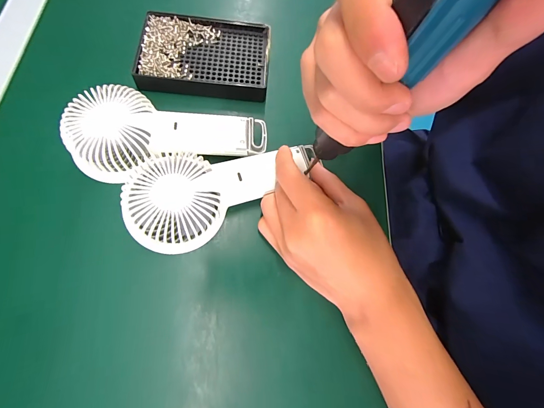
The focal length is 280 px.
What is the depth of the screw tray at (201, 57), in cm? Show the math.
Endpoints: (137, 52), (268, 65)
Actual size ≈ 14.4 cm
Apparent size = √((268 - 137)² + (65 - 52)²) = 132 px
Distance = focal length · actual size / apparent size = 280 · 14.4 / 132 = 30.5 cm
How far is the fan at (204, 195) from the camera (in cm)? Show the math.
Endpoints: (120, 195), (275, 187)
Actual size ≈ 13.6 cm
Apparent size = √((275 - 120)² + (195 - 187)²) = 155 px
Distance = focal length · actual size / apparent size = 280 · 13.6 / 155 = 24.6 cm
